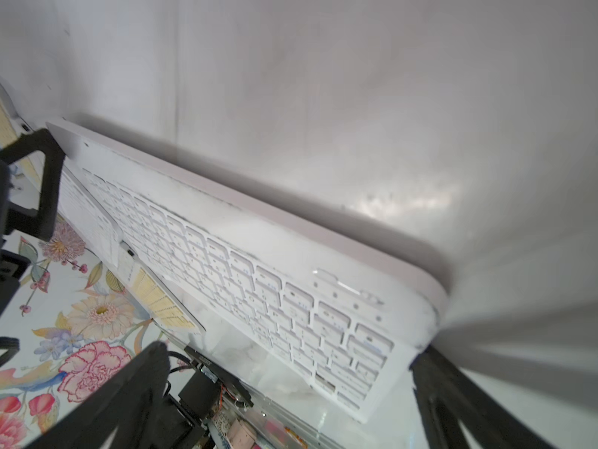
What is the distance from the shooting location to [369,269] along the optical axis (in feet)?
0.23

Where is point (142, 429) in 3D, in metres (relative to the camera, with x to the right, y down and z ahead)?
(-0.051, 0.062, 0.081)

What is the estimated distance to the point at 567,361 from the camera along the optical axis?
2.74 inches

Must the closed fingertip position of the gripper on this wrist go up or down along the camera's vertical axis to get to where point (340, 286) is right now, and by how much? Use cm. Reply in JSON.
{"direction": "up", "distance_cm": 2.9}

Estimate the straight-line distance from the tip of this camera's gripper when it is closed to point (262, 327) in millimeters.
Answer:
50

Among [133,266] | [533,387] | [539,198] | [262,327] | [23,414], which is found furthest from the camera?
[23,414]

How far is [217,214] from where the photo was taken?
9.8 centimetres

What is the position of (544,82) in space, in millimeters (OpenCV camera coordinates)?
(39, -21, 41)

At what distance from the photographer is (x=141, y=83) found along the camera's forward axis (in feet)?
0.31

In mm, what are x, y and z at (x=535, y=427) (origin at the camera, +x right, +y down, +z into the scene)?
(80, 64, 91)

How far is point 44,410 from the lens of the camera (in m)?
0.54

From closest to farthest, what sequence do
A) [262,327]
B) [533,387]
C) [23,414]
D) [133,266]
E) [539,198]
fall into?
[539,198]
[533,387]
[262,327]
[133,266]
[23,414]

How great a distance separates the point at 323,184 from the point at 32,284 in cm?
76.2

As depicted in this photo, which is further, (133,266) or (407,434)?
(133,266)

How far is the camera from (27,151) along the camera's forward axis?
0.16 m

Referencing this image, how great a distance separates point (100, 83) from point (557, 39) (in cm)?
15.2

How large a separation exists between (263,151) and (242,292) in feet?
0.25

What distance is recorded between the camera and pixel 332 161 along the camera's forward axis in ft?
0.23

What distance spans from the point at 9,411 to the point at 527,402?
844 mm

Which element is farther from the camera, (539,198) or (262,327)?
(262,327)

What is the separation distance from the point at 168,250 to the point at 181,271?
1.8cm

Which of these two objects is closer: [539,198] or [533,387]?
[539,198]

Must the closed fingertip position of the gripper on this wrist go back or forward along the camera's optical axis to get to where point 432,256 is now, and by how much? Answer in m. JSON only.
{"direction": "back", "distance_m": 0.025}

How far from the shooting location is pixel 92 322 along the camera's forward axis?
60.5cm

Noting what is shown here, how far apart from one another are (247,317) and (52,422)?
74.3 cm

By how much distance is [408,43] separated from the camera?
1.81 inches

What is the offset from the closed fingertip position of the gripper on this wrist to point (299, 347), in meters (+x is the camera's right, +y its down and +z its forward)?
(0.004, 0.010, 0.032)
